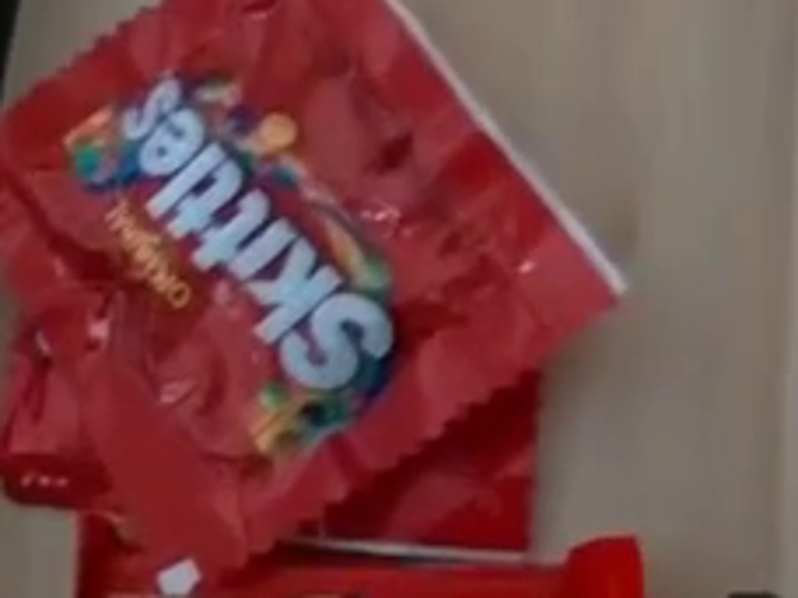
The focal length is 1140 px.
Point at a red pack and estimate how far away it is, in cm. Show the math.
Position in the image: (292, 257)
Endpoints: (68, 397), (460, 92)
Size in the image = sqrt((460 - 68)**2 + (397 - 92)**2) = 497 px
Actual size ~ 7.0 cm
Distance = focal length * actual size / size in the image = 1140 * 7.0 / 497 = 16.1 cm
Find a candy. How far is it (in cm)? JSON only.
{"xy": [453, 498], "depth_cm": 15.8}
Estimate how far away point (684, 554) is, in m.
0.154
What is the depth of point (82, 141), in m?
0.166
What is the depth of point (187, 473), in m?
0.154
